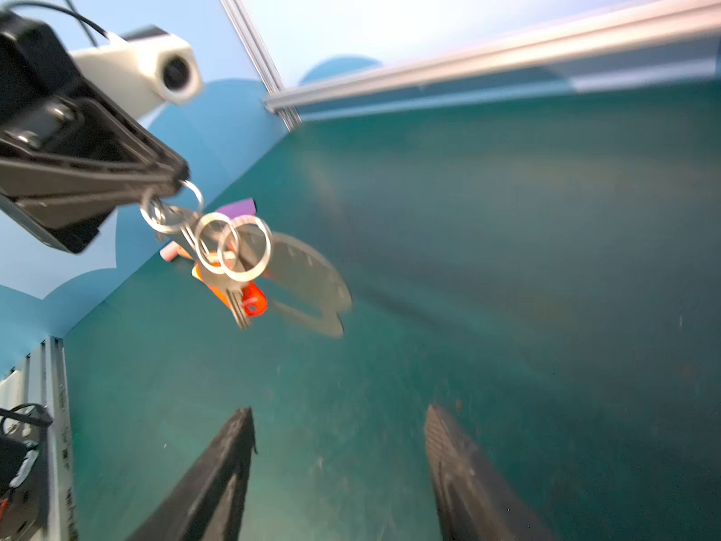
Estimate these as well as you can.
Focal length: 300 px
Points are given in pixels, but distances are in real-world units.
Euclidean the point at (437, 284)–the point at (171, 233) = 24.3 centimetres.
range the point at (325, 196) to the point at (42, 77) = 39.0 centimetres.
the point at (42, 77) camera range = 13.0 centimetres.
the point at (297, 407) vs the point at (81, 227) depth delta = 12.3 centimetres.
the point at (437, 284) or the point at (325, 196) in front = The point at (437, 284).
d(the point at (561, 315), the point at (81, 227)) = 33.2 centimetres.
